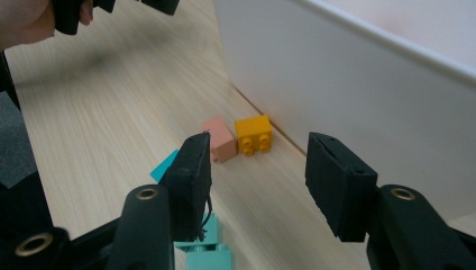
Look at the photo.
How wide does the hand have to open to take the orange brick?
0.031 m
Which has the larger distance to the camera, the orange brick or the white bin?
The orange brick
Depth to the table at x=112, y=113, please.
0.288 m
